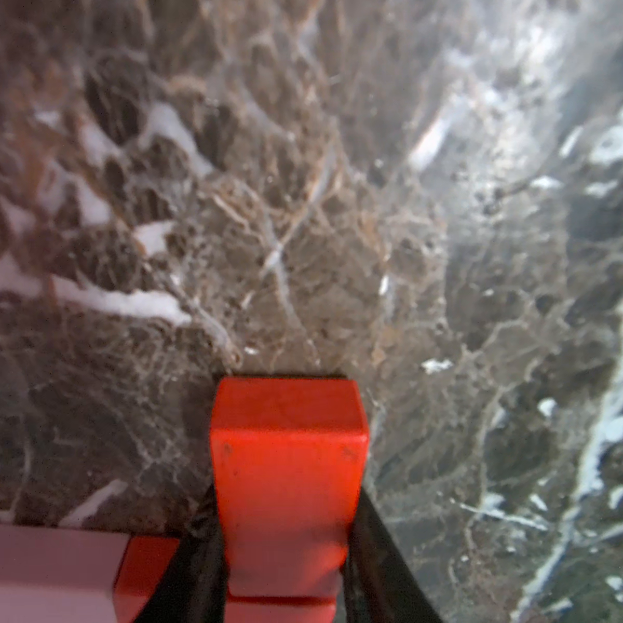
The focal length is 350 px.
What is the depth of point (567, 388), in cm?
7.9
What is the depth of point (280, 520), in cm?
7.3
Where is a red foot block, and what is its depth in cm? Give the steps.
Location: (289, 427)
Edges: (215, 487), (359, 489)
Apparent size = √((359 - 215)² + (489 - 487)²) = 144 px
Actual size ≈ 2.8 cm
Depth = focal length · actual size / apparent size = 350 · 2.8 / 144 = 6.8 cm
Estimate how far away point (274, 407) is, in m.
0.067
